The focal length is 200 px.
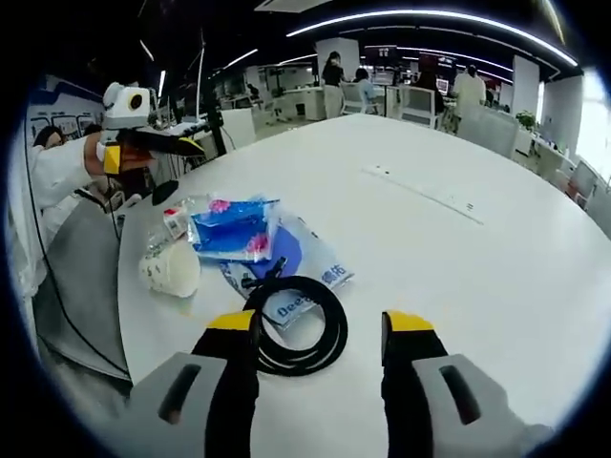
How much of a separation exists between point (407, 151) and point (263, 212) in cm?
47.4

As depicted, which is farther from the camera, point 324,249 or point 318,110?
point 318,110

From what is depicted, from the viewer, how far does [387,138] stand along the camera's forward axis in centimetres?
61.7

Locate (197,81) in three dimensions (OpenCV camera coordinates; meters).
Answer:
(-0.356, -0.425, 0.414)

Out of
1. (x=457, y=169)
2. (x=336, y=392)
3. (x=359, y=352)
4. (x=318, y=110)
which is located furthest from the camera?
(x=318, y=110)

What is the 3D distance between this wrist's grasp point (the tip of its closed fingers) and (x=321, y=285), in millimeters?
67

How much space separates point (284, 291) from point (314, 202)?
0.609 ft

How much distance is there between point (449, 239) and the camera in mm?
257

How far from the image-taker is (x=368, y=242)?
0.27m

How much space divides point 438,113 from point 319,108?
8.605ft

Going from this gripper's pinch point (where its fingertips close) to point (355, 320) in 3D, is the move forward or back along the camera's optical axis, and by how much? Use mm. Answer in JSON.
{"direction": "forward", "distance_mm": 63}

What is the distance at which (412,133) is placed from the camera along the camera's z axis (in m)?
0.68

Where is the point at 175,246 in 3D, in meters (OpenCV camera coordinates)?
(-0.179, 0.030, 0.211)

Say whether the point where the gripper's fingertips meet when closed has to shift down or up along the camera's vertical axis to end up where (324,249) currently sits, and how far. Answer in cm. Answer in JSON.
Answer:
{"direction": "up", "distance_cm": 2.2}

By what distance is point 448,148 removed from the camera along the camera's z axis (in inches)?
21.79

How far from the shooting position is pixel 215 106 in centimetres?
60.3

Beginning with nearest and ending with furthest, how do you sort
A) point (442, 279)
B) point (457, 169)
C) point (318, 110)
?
point (442, 279) → point (457, 169) → point (318, 110)

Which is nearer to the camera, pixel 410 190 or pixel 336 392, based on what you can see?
pixel 336 392

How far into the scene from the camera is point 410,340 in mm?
70

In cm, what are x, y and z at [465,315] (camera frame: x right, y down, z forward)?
(17.2, 10.6, 16.6)

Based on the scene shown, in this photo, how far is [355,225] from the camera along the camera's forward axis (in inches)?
11.84

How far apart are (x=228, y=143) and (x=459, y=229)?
206.3 cm

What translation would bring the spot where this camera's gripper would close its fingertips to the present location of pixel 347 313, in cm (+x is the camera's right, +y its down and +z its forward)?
(2.2, 4.0, 6.9)

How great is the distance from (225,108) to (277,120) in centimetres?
160.2

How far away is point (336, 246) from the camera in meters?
0.27

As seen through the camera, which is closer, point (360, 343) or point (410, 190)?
point (360, 343)

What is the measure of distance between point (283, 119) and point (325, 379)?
4971 millimetres
